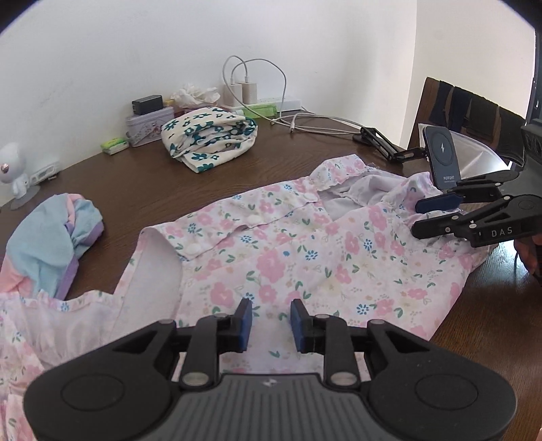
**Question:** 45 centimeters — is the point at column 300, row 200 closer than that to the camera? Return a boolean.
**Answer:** True

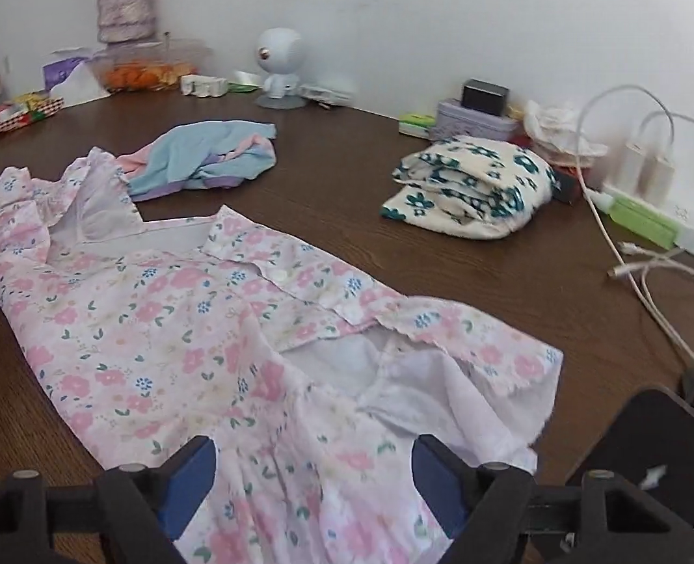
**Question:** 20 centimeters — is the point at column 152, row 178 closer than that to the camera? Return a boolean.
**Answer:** False

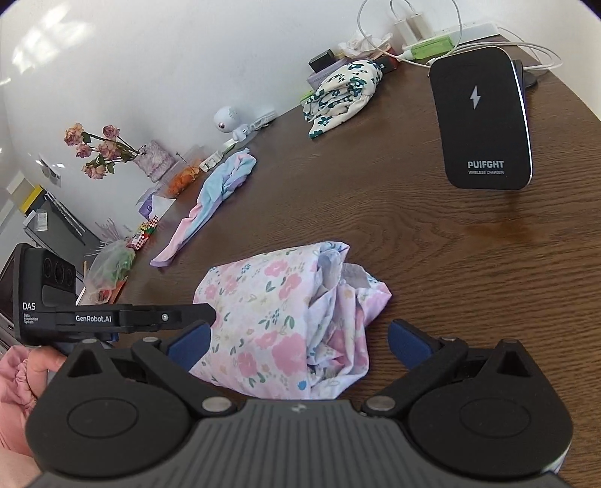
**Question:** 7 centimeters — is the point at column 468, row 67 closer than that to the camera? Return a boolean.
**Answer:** False

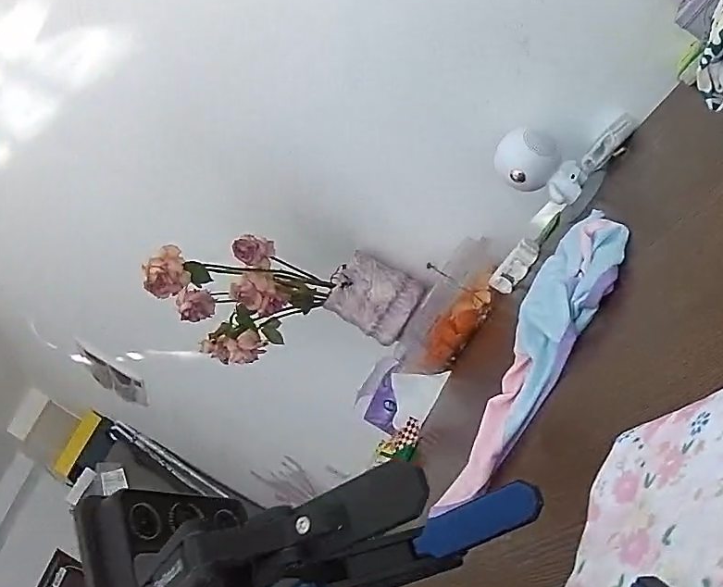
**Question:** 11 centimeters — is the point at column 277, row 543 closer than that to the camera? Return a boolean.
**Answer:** False

